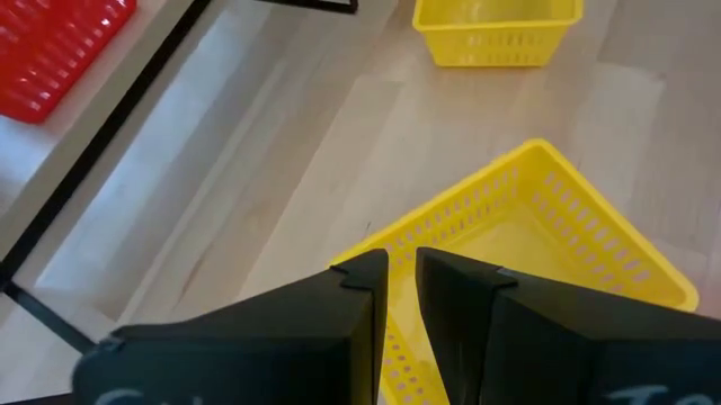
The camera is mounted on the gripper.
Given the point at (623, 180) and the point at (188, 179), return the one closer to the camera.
The point at (623, 180).
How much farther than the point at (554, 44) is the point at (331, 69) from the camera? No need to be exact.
9 cm.
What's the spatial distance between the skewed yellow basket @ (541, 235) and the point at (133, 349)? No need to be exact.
26 cm.
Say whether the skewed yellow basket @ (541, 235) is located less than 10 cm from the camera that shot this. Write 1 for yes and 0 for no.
0
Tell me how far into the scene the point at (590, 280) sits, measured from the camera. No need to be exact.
24 cm.
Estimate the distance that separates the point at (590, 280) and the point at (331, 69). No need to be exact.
29 cm.
